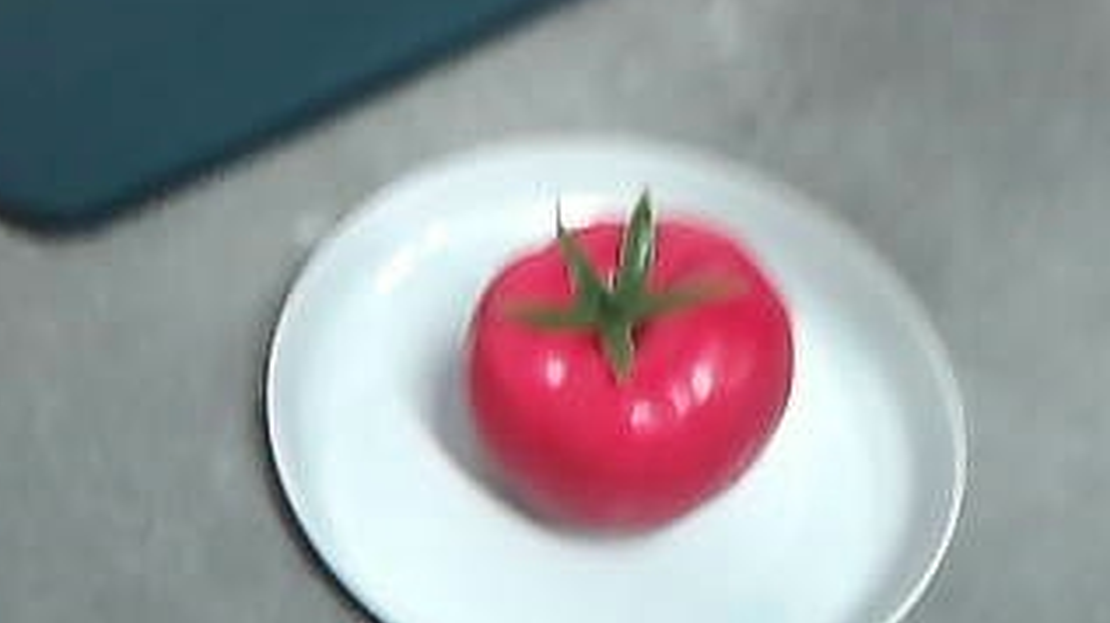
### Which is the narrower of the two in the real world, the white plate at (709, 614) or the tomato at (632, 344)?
tomato

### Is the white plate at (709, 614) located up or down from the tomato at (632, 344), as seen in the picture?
down

